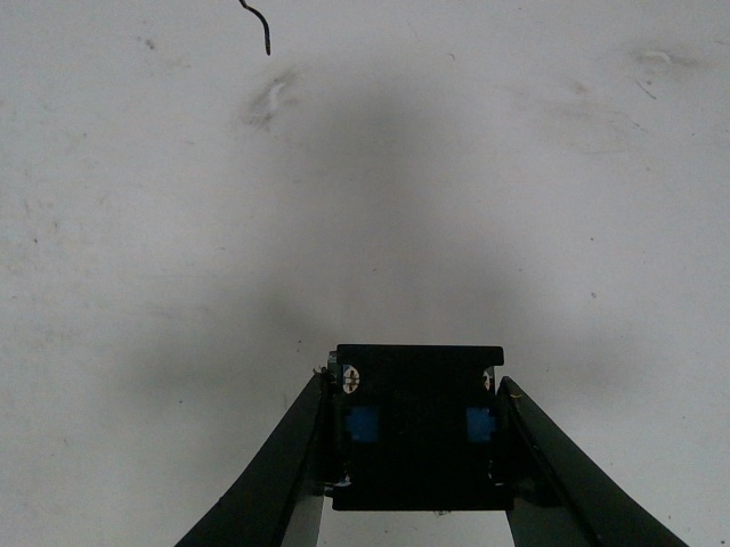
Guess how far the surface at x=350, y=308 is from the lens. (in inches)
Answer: That's 6.5 inches.
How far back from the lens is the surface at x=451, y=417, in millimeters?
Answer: The camera is 86 millimeters from the surface at x=451, y=417.
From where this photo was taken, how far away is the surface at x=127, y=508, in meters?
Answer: The depth is 0.145 meters.
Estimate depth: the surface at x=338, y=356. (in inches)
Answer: Looks like 3.5 inches.
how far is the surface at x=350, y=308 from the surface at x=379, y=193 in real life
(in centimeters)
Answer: I get 4.8 centimeters.
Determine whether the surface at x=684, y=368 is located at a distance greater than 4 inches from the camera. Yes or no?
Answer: Yes.
